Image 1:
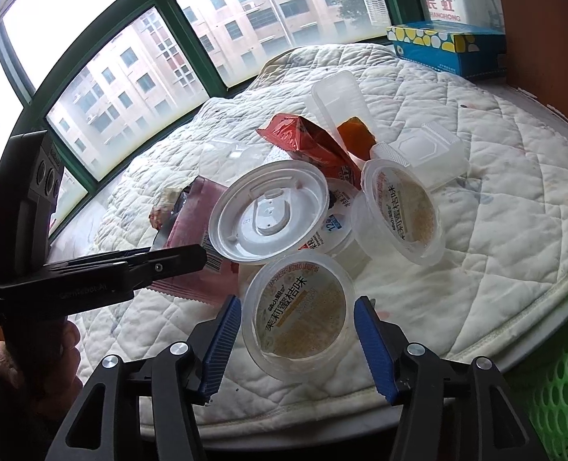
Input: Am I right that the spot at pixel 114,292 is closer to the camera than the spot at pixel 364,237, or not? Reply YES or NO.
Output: YES
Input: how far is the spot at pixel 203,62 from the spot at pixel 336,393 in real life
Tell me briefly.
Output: Around 0.757 m.
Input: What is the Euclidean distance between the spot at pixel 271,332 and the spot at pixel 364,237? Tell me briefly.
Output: Close to 0.087 m.
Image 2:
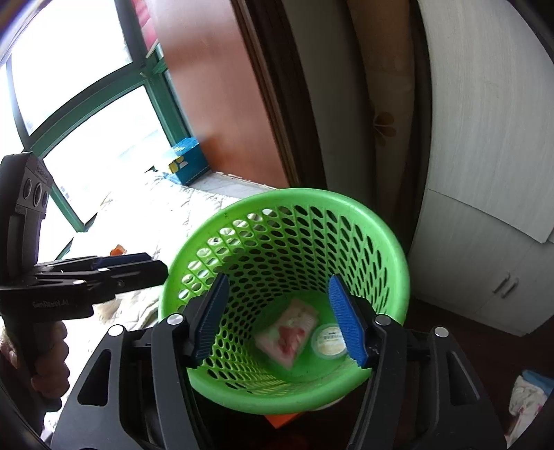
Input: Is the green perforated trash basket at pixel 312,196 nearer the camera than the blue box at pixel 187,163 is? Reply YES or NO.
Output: YES
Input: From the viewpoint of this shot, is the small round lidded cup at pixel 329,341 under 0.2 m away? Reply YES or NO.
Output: NO
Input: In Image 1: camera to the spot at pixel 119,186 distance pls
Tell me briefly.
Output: Close to 0.552 m.
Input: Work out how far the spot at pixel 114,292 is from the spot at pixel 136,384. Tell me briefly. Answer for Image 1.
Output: The distance is about 0.052 m.
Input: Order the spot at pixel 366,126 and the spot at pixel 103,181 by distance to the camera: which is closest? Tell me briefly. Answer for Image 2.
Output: The spot at pixel 366,126 is closer to the camera.
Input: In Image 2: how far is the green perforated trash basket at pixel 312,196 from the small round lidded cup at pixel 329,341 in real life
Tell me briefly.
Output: About 0.254 m apart.
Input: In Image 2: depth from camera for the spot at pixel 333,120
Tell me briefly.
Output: About 0.396 m.
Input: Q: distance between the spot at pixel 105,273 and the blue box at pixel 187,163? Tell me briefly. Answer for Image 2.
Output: Straight line: 0.517 m.
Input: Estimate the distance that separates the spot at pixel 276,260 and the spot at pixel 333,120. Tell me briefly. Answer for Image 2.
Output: About 0.303 m apart.
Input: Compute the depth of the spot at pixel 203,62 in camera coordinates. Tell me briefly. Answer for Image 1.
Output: 0.546 m, roughly.
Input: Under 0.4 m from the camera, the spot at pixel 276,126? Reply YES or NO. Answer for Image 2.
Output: YES
